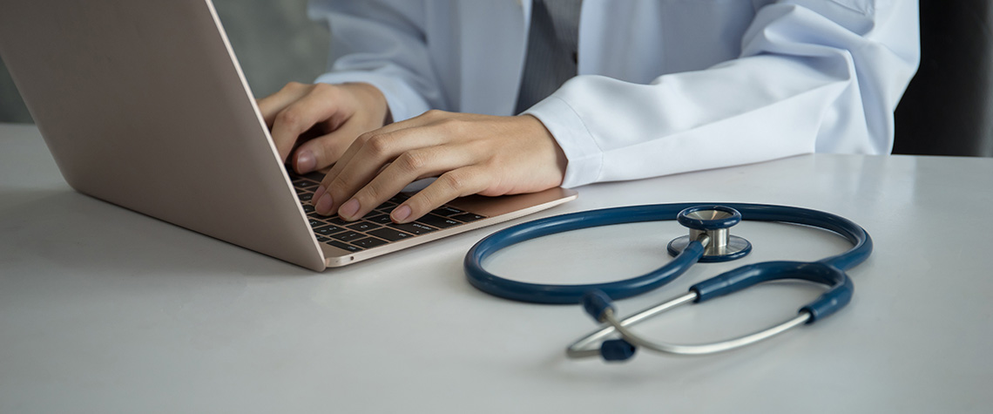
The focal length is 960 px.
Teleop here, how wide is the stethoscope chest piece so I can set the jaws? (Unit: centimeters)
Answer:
around 4.5 cm
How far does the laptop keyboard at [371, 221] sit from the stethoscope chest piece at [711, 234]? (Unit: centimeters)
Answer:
around 22.2 cm
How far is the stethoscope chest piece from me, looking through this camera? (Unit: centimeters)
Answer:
around 55.1 cm
